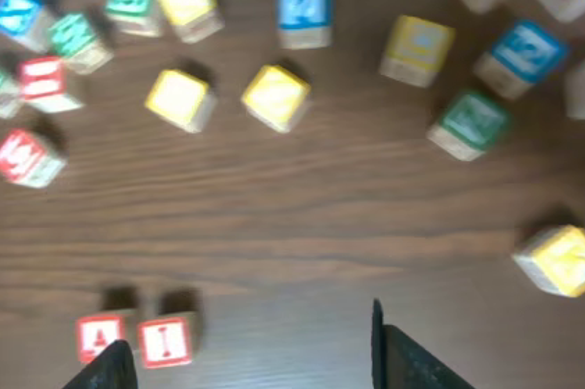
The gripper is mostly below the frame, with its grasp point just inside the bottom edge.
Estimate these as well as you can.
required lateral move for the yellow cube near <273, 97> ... right
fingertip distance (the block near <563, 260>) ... 10 inches
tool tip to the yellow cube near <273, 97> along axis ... 9 inches
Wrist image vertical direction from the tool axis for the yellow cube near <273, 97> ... up
